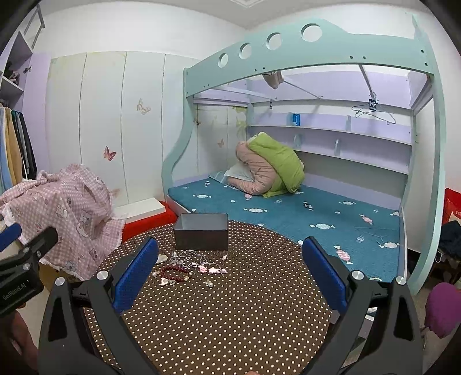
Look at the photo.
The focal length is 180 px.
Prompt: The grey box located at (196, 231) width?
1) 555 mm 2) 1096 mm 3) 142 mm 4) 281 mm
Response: 3) 142 mm

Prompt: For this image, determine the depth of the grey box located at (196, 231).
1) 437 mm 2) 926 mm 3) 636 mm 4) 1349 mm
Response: 1) 437 mm

